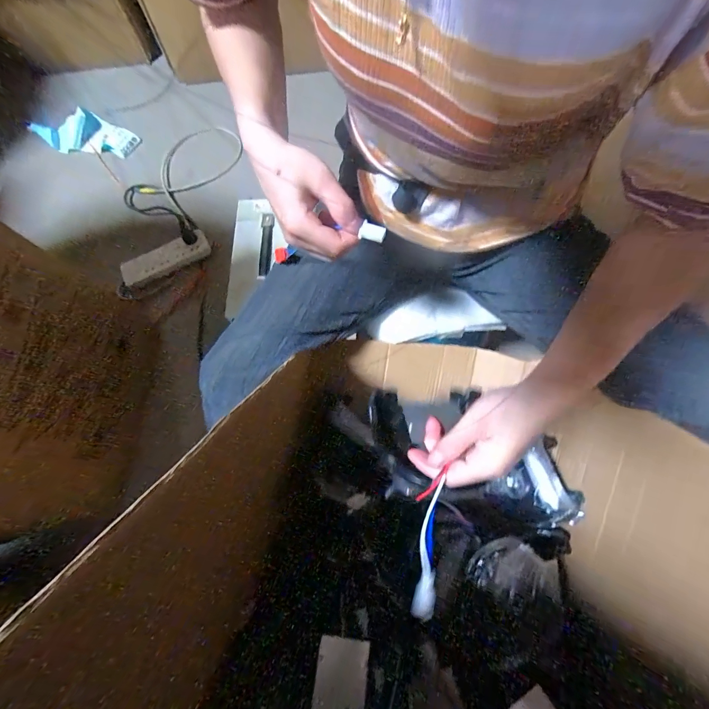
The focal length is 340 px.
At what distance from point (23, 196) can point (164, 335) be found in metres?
0.73

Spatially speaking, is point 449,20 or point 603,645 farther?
point 603,645

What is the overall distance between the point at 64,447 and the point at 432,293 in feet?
2.35

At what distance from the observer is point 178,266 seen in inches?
33.53

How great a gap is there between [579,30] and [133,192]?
3.661ft

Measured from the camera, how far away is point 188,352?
85.5cm

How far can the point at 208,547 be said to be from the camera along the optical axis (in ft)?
1.32

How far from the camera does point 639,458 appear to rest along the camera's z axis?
1.276 feet

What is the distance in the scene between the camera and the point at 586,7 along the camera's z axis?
167mm

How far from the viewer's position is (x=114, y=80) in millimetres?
1043

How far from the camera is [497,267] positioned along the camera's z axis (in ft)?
1.49

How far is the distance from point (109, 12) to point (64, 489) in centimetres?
132.8

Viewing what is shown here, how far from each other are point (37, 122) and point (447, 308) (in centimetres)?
134.0

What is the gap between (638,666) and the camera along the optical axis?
0.34m

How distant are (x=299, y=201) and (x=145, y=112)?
1.18 meters

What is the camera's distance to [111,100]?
3.338 feet

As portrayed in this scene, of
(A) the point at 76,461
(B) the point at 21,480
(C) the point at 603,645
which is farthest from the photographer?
(A) the point at 76,461

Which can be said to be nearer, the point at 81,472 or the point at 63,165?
the point at 81,472

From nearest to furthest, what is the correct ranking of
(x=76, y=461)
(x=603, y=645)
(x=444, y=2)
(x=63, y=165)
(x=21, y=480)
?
(x=444, y=2) < (x=603, y=645) < (x=21, y=480) < (x=76, y=461) < (x=63, y=165)

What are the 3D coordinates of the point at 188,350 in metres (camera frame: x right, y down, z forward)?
(-0.422, -0.010, 0.854)

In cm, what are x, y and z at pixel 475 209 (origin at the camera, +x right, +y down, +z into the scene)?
(13.1, -15.6, 36.3)

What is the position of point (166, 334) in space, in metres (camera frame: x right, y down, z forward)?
(-0.458, -0.048, 0.822)

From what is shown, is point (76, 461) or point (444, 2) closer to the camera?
point (444, 2)
